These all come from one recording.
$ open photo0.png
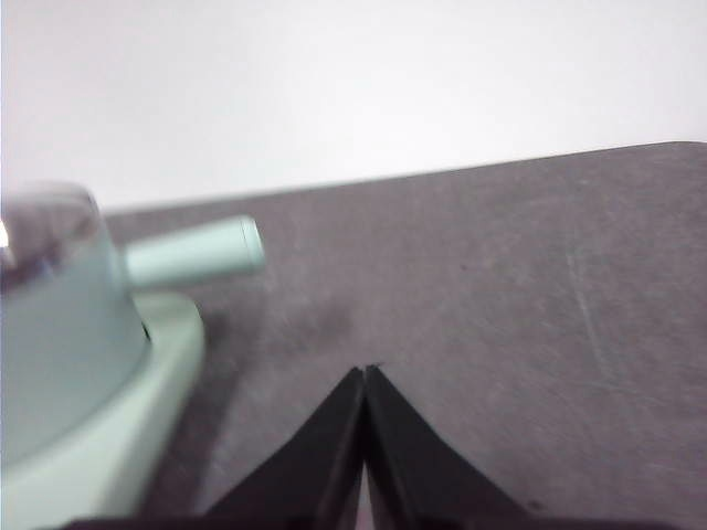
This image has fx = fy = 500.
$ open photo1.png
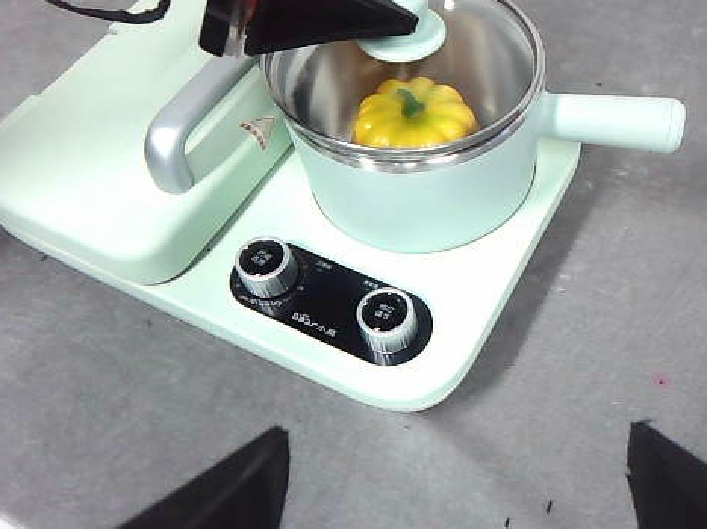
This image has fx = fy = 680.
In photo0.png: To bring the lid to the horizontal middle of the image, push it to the right.
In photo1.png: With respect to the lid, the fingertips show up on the left side of the frame.
